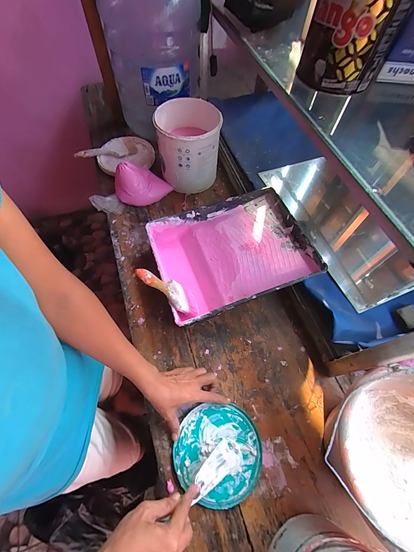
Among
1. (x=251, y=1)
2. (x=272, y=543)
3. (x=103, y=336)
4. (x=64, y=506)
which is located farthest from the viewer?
(x=64, y=506)

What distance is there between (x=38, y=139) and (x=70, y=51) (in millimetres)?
451

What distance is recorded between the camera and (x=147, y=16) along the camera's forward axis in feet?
2.019

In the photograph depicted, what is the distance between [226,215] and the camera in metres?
0.681

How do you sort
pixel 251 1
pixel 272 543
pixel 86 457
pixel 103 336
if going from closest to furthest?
pixel 103 336, pixel 272 543, pixel 86 457, pixel 251 1

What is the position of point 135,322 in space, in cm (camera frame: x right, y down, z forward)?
(-16.7, 10.8, 58.6)

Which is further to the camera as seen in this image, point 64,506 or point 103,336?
point 64,506

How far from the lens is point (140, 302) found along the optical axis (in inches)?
24.02

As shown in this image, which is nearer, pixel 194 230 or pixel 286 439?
pixel 286 439

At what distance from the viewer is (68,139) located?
122.5 cm

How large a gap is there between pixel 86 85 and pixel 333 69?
0.999 m

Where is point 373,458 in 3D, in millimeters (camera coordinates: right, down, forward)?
(297, 326, 448)

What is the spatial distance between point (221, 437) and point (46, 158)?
148.5 cm

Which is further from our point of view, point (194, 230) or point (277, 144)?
point (277, 144)

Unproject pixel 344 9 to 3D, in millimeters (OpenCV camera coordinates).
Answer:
(215, -416, 393)

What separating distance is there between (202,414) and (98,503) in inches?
26.06

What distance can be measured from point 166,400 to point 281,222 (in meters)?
0.493

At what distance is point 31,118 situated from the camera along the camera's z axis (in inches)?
45.95

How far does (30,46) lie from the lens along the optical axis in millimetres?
978

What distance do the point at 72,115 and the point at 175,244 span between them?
956mm

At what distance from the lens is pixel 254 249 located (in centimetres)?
62.5

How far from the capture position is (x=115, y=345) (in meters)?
0.378

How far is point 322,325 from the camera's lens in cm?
54.0
